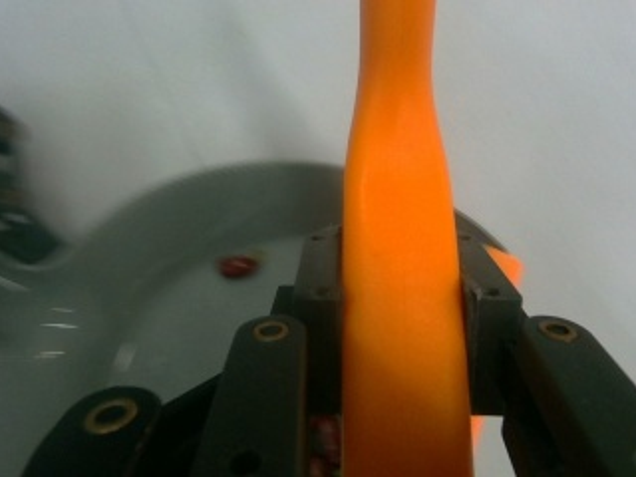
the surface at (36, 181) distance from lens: 8.4 in
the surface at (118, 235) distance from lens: 6.2 in
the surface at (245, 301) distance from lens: 7.0 in
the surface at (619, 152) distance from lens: 7.0 in
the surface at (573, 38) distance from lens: 8.0 in
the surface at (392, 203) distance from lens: 3.5 in
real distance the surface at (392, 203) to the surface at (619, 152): 5.9 in
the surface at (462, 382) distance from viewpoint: 2.9 in
